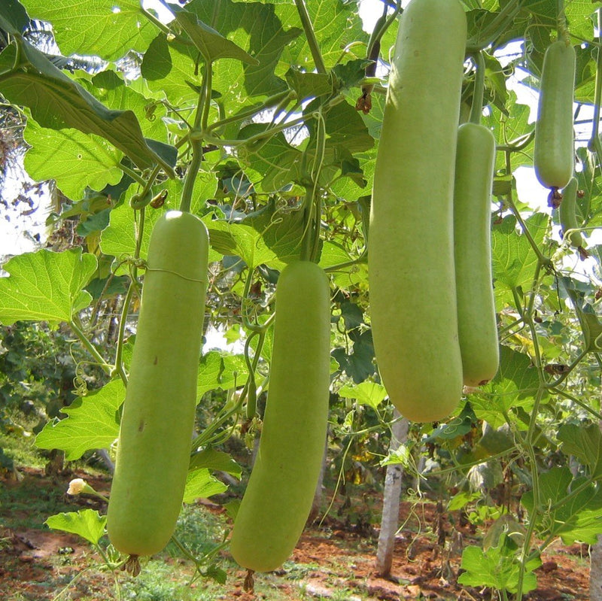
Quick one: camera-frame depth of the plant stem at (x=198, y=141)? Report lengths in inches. 48.3
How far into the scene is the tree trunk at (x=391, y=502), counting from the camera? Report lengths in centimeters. 479.7
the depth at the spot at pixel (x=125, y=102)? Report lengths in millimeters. 1488
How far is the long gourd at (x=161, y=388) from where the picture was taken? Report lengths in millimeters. 1064
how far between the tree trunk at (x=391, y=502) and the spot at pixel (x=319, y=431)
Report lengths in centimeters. 378.8
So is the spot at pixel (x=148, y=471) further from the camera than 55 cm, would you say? yep
